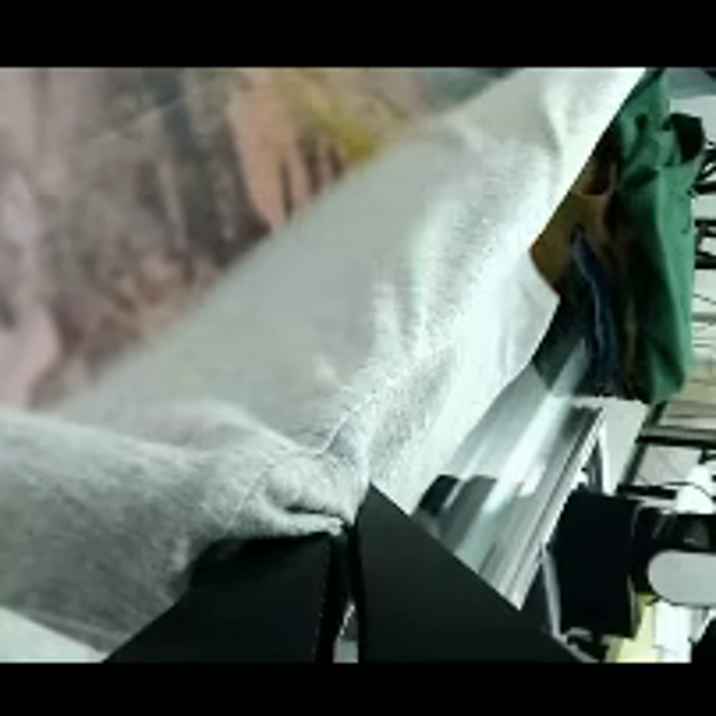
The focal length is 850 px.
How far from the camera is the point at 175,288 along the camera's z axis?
0.411 meters

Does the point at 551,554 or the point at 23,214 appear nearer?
the point at 23,214

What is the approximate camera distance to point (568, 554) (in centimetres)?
83.2

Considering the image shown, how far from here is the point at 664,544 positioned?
799 millimetres

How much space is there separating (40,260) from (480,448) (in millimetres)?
463

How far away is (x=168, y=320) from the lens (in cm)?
40.9

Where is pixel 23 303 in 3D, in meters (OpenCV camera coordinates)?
(-0.132, -0.022, 0.333)

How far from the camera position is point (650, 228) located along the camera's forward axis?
85.9 cm

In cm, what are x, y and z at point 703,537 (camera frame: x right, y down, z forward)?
(32.9, 17.1, 81.1)

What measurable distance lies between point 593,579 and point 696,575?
9.4 centimetres

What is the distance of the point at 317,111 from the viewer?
517mm

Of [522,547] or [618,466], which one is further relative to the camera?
[618,466]

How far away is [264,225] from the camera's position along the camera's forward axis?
477mm

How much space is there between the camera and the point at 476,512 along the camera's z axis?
0.703 m

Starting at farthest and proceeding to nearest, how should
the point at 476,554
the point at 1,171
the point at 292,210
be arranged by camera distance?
the point at 476,554
the point at 292,210
the point at 1,171

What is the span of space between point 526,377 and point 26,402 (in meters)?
0.547

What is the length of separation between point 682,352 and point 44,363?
2.627 feet

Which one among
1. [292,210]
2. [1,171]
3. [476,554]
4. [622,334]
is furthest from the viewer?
[622,334]

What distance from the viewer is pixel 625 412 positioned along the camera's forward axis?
113.0cm

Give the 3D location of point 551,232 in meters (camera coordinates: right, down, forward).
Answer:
(0.191, -0.124, 0.847)

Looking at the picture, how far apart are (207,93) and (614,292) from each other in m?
0.619

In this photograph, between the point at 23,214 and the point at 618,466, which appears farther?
the point at 618,466

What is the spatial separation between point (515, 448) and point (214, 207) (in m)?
0.434
